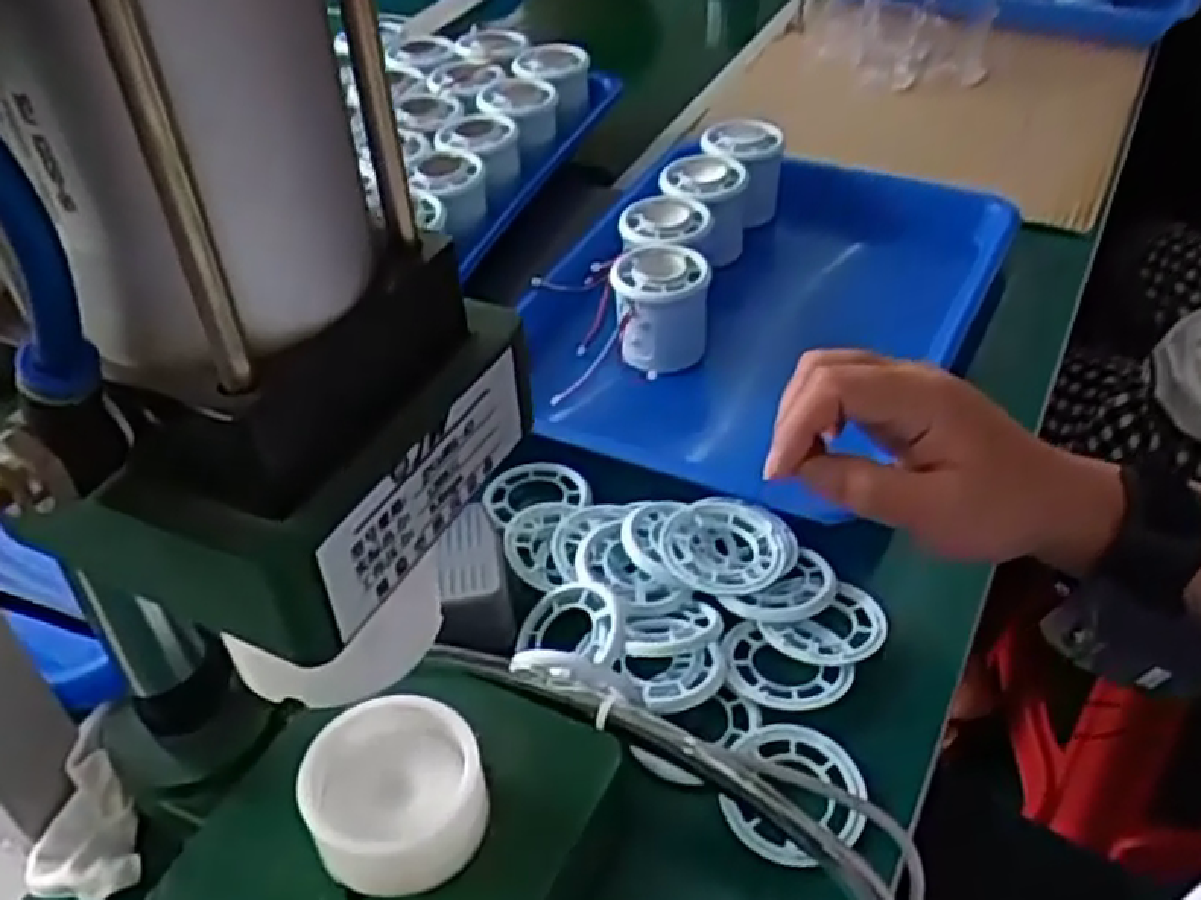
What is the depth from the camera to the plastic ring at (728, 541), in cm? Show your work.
Edges: (658, 549), (798, 549)
Physical size across the line of sight ≈ 6.4 cm
Size in the image = 798 − 658 = 140 px
Focal length ≈ 1110 px
Distance = focal length × physical size ÷ size in the image = 1110 × 6.4 ÷ 140 = 50.7 cm
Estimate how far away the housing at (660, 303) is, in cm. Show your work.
Edges: (654, 244), (654, 377)
Physical size across the line of sight ≈ 7.6 cm
Size in the image = 377 − 244 = 133 px
Distance = focal length × physical size ÷ size in the image = 1110 × 7.6 ÷ 133 = 63.4 cm
